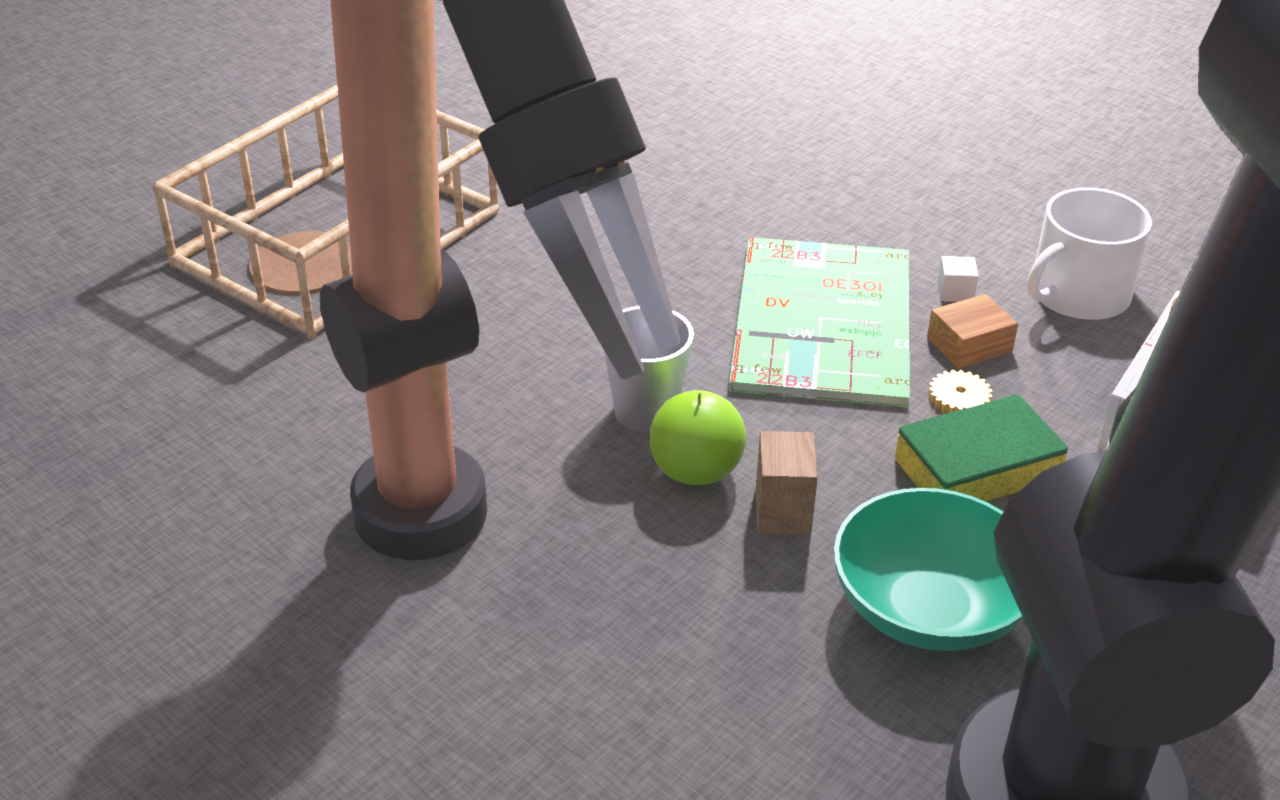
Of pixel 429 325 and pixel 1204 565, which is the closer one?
pixel 1204 565

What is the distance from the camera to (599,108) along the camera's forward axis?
0.68m

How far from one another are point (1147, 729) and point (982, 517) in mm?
302

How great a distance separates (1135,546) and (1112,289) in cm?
59.7

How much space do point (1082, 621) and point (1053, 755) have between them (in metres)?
0.13

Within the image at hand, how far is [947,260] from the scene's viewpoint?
134.5 cm

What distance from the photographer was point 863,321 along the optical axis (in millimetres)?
1306

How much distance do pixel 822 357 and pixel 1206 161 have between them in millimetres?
529

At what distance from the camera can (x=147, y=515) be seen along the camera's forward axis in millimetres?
1132

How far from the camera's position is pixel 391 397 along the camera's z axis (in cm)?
102.6

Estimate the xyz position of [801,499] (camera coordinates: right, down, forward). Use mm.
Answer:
(115, 71, 1101)

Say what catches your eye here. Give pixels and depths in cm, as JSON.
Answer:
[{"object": "book", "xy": [823, 323], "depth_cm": 130.3}]

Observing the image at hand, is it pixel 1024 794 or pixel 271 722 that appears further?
pixel 271 722

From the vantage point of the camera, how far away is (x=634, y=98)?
1619 millimetres

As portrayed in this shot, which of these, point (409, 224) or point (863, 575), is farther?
point (863, 575)

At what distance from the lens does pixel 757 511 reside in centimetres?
113.1

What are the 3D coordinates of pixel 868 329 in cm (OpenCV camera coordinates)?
(19.2, -5.9, 129.7)

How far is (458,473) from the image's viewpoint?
3.671ft
